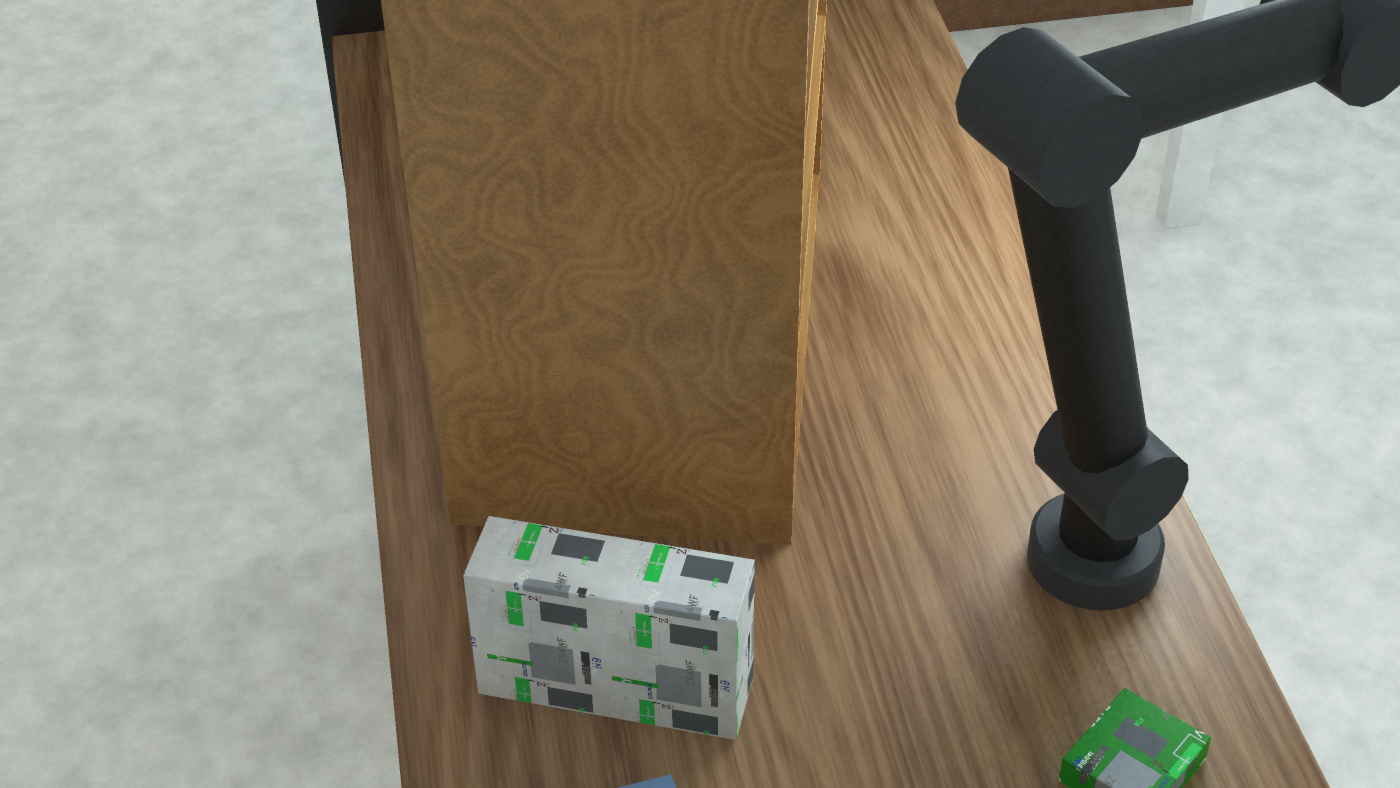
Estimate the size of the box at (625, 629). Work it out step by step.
Physical span ≈ 20.5 cm
Endpoints: (467, 603), (752, 651)
Span in the image = √((752 − 467)² + (651 − 603)²) = 289 px
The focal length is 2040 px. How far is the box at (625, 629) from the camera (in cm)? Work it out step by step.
Depth = focal length × physical span ÷ span in the image = 2040 × 20.5 ÷ 289 = 144.7 cm
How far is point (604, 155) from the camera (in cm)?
138.0
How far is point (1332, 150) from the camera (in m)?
3.273
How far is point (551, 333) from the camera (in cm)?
149.3
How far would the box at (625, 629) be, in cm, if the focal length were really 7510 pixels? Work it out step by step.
Depth = focal length × physical span ÷ span in the image = 7510 × 20.5 ÷ 289 = 532.7 cm
